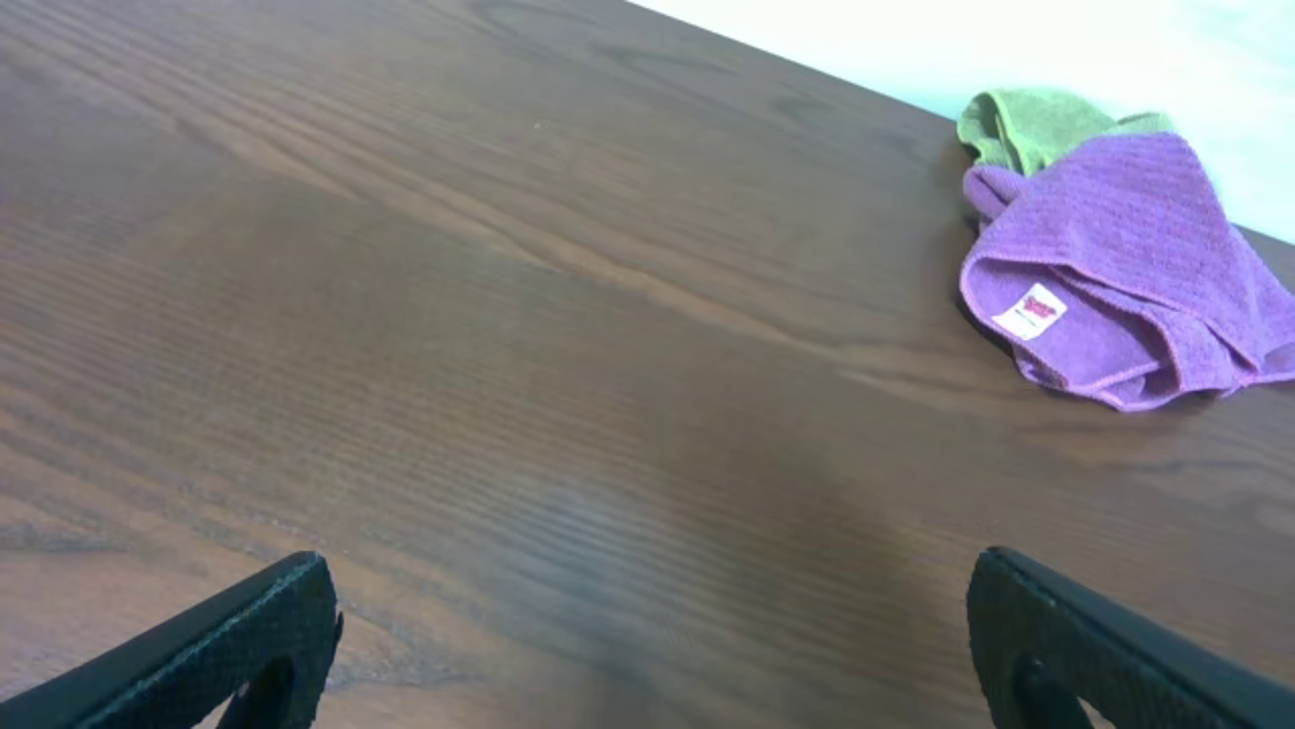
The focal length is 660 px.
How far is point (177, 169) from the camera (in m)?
0.299
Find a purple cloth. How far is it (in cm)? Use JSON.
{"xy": [1158, 320], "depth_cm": 33.5}
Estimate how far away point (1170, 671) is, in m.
0.061
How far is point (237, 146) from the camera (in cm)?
31.9
